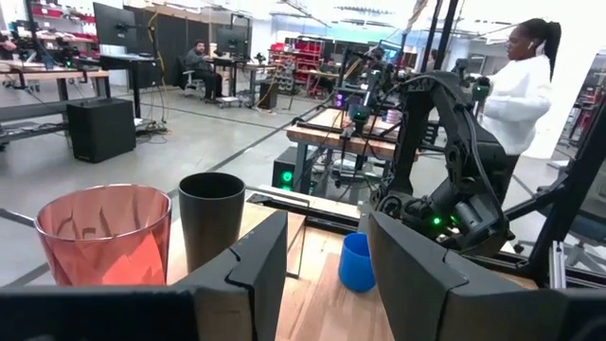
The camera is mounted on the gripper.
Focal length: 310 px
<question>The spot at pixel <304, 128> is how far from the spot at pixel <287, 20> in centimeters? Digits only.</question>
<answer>433</answer>
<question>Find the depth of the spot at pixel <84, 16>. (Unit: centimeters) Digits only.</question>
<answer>400</answer>
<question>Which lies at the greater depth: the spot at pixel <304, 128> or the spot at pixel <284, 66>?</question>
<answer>spot at pixel <284, 66></answer>
